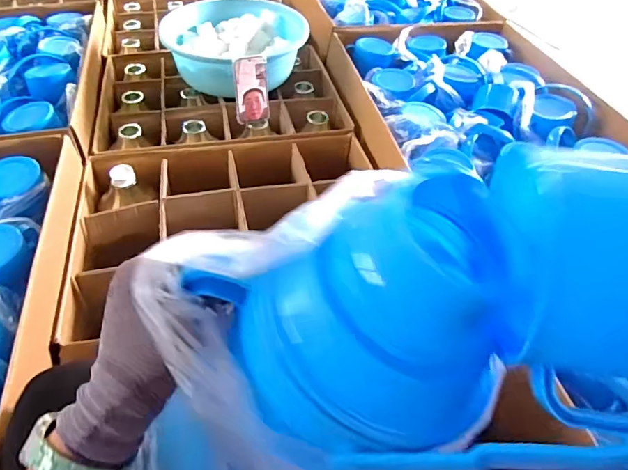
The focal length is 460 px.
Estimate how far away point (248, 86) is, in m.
1.046
